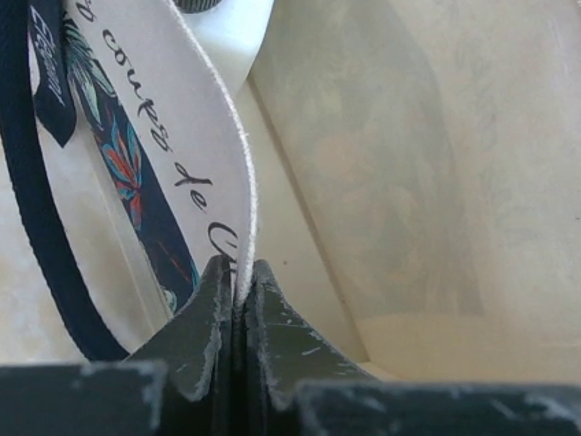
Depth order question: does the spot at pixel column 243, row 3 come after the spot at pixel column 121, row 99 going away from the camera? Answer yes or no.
Yes
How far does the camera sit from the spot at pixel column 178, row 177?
Approx. 15.9 cm
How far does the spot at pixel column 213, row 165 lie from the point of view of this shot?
Approx. 13.9 cm
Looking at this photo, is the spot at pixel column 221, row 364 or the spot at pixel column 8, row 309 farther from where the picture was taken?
The spot at pixel column 8, row 309
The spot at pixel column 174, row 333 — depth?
Approx. 9.6 cm
